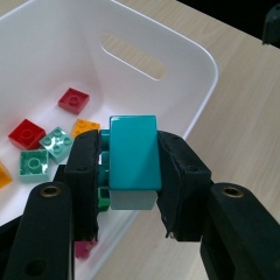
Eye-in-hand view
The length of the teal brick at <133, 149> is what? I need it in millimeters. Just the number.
36
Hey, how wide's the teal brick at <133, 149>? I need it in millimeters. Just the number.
17
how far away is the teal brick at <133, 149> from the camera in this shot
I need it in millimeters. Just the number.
90
